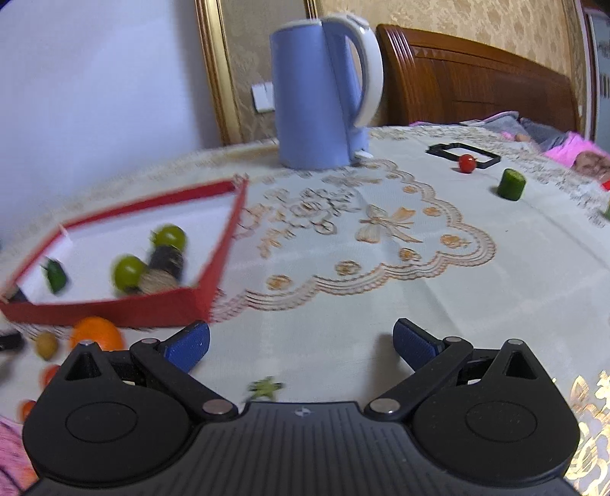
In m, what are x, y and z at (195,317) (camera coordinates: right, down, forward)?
(-0.071, 0.041, 0.176)

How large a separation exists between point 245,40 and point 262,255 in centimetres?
81.8

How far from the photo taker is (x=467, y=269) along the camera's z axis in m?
0.188

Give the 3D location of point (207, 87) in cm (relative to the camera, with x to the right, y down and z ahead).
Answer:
(-32.0, -56.5, 80.5)

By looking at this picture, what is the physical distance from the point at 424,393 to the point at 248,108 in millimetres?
924

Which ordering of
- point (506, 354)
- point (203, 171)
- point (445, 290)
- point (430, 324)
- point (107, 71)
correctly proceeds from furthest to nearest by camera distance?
point (107, 71)
point (203, 171)
point (445, 290)
point (430, 324)
point (506, 354)

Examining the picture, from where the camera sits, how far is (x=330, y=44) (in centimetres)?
30.8

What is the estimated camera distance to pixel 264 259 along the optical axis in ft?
0.772

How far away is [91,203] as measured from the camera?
499mm

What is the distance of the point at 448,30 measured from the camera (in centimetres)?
83.1

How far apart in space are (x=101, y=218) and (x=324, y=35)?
0.395 meters

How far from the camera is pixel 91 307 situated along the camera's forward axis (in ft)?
0.547

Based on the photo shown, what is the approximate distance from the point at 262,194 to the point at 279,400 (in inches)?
10.76

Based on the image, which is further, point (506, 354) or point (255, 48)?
point (255, 48)

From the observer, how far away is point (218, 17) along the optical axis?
613 millimetres

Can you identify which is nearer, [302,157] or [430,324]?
[430,324]

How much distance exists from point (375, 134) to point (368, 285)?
1.544ft

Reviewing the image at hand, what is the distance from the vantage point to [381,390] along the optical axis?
12.7 centimetres

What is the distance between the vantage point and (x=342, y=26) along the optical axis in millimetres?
275

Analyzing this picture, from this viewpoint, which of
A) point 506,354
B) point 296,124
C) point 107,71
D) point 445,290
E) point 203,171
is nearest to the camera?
point 506,354

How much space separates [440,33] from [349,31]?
0.963 meters

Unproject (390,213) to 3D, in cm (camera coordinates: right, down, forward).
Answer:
(8.6, -4.2, 27.1)

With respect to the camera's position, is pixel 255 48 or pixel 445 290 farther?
pixel 255 48
